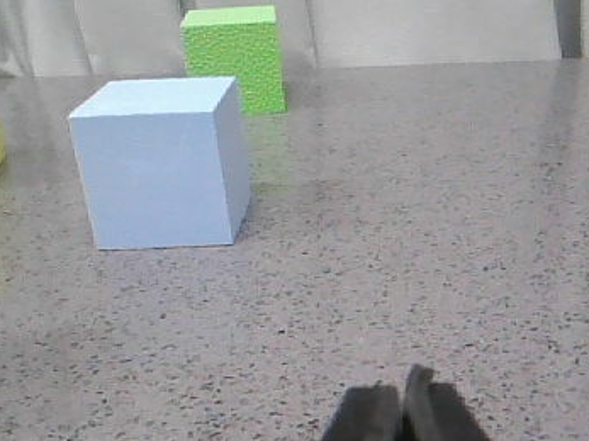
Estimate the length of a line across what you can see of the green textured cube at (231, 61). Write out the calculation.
Physical size ≈ 6.1 cm
Edge pixels: (187, 67), (281, 56)
Size in pixels = √((281 − 187)² + (67 − 56)²) = 95 px
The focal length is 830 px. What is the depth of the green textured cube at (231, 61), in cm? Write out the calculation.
Distance from the camera = focal length × physical size ÷ size in pixels = 830 × 6.1 ÷ 95 = 53.3 cm
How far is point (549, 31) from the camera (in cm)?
67.2
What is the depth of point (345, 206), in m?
0.408
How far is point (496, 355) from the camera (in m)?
0.280
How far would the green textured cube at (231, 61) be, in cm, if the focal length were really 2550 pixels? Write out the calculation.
Distance from the camera = focal length × physical size ÷ size in pixels = 2550 × 6.1 ÷ 95 = 163.7 cm
